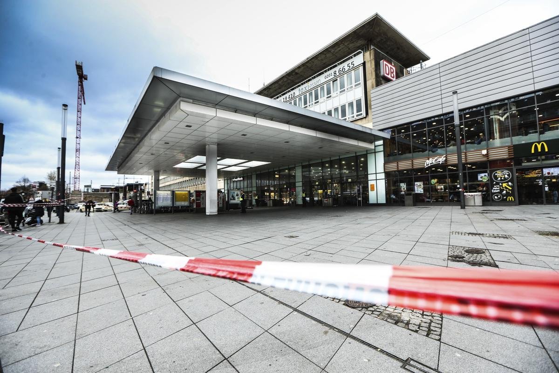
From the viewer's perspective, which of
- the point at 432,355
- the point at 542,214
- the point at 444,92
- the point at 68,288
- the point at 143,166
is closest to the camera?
the point at 432,355

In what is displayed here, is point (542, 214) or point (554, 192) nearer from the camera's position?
point (542, 214)

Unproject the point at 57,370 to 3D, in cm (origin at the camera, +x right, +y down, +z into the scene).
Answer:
(-179, 149, 186)

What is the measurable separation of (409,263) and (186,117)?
35.8 ft

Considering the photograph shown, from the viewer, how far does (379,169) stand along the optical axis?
66.8 ft

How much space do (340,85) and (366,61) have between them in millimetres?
3098

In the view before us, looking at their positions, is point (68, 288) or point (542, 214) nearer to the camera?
point (68, 288)

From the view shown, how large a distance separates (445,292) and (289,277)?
0.62 meters

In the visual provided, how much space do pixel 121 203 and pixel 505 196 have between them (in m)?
43.1

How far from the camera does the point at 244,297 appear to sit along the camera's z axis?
3.04m

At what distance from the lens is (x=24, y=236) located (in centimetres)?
812

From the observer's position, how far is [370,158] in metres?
21.0

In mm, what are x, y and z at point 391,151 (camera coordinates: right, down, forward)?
(9632, -2984, 19844)

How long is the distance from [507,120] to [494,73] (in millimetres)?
3270

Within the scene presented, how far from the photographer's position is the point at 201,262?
67.7 inches

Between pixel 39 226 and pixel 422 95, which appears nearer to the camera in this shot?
pixel 39 226

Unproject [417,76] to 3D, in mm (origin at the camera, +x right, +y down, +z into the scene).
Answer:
(11145, -8920, 18688)

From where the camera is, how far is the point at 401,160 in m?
19.2

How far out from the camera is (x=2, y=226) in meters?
12.0

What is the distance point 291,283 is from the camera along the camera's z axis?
42.9 inches

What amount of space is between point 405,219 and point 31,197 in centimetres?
3474

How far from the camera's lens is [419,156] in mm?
18391

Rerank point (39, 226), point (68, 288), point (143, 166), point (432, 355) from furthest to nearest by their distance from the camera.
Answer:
point (143, 166), point (39, 226), point (68, 288), point (432, 355)
